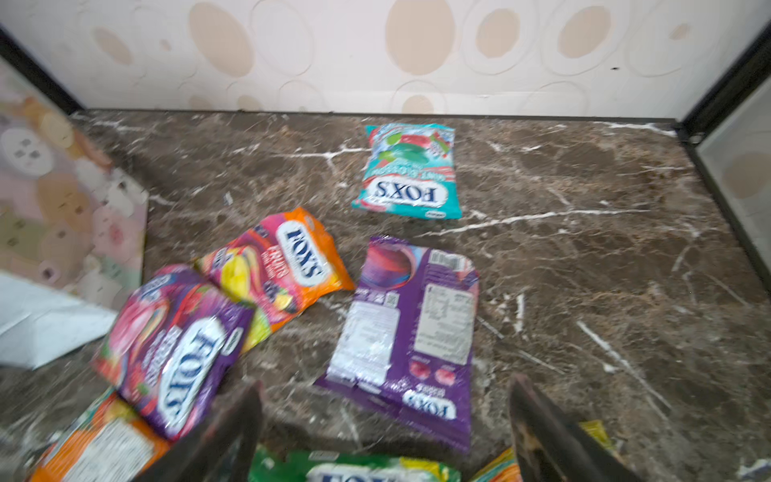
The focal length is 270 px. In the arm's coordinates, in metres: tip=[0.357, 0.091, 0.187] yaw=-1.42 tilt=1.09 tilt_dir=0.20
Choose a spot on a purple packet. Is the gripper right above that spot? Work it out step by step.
Purple packet: at (400, 365)
Going straight down, the gripper lands at: (402, 423)
Offset right in the image ≈ 0.000 m
Offset up in the image ≈ 0.039 m
Image right, in the arm's axes = (cos(yaw), sin(yaw)) = (cos(-1.42), sin(-1.42)) = (0.150, -0.989)
Image up, in the arm's axes = (-sin(yaw), cos(yaw)) = (0.989, 0.150)
Move = offset right × image right + offset up × image up = 0.000 × (0.150, -0.989) + 0.039 × (0.989, 0.150) = (0.039, 0.006) m
Target = tip + move = (0.357, 0.091) + (0.039, 0.006) = (0.396, 0.097) m
Length of the move = √(0.039² + 0.006²) = 0.039 m
Lined up (within 0.02 m)? 0.039 ≥ 0.02, so no
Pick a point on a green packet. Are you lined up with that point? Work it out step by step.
Green packet: at (306, 466)
Going straight down, the gripper lands at: (402, 423)
Offset right in the image ≈ -0.077 m
Offset up in the image ≈ -0.025 m
Image right, in the arm's axes = (cos(yaw), sin(yaw)) = (cos(-1.42), sin(-1.42)) = (0.150, -0.989)
Image up, in the arm's axes = (-sin(yaw), cos(yaw)) = (0.989, 0.150)
Move = offset right × image right + offset up × image up = -0.077 × (0.150, -0.989) + (-0.025) × (0.989, 0.150) = (-0.036, 0.072) m
Target = tip + move = (0.357, 0.091) + (-0.036, 0.072) = (0.321, 0.163) m
Length of the move = √((-0.036)² + 0.072²) = 0.080 m
Lined up (within 0.02 m)? 0.080 ≥ 0.02, so no
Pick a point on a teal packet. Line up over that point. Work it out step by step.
Teal packet: at (410, 169)
Going straight down, the gripper lands at: (402, 423)
Offset right in the image ≈ 0.024 m
Offset up in the image ≈ 0.253 m
Image right, in the arm's axes = (cos(yaw), sin(yaw)) = (cos(-1.42), sin(-1.42)) = (0.150, -0.989)
Image up, in the arm's axes = (-sin(yaw), cos(yaw)) = (0.989, 0.150)
Move = offset right × image right + offset up × image up = 0.024 × (0.150, -0.989) + 0.253 × (0.989, 0.150) = (0.254, 0.014) m
Target = tip + move = (0.357, 0.091) + (0.254, 0.014) = (0.611, 0.105) m
Length of the move = √(0.254² + 0.014²) = 0.254 m
Lined up before moving (within 0.02 m)? 0.254 ≥ 0.02, so no
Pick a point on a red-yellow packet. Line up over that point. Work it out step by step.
Red-yellow packet: at (279, 266)
Going straight down, the gripper lands at: (402, 423)
Offset right in the image ≈ -0.127 m
Offset up in the image ≈ 0.137 m
Image right, in the arm's axes = (cos(yaw), sin(yaw)) = (cos(-1.42), sin(-1.42)) = (0.150, -0.989)
Image up, in the arm's axes = (-sin(yaw), cos(yaw)) = (0.989, 0.150)
Move = offset right × image right + offset up × image up = -0.127 × (0.150, -0.989) + 0.137 × (0.989, 0.150) = (0.116, 0.146) m
Target = tip + move = (0.357, 0.091) + (0.116, 0.146) = (0.473, 0.237) m
Length of the move = √(0.116² + 0.146²) = 0.186 m
Lined up before moving (within 0.02 m)? 0.186 ≥ 0.02, so no
